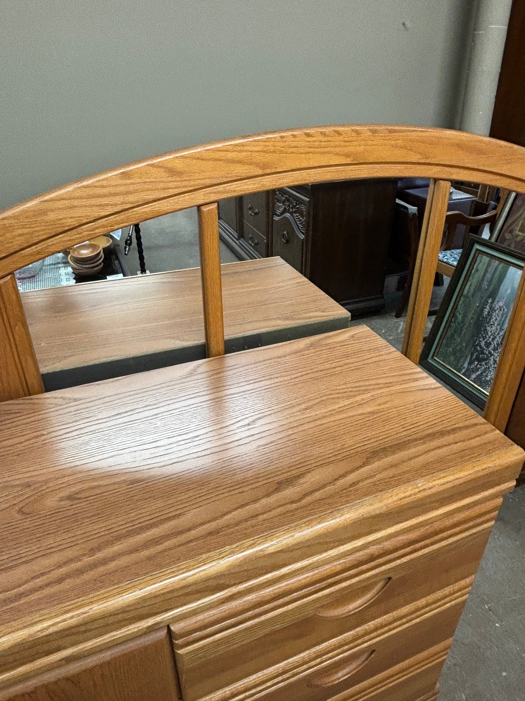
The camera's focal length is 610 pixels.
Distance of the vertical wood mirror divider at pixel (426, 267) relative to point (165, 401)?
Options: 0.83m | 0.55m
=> 0.83m
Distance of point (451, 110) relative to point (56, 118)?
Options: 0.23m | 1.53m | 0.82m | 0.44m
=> 1.53m
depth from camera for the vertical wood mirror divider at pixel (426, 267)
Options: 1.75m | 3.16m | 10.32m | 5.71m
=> 1.75m
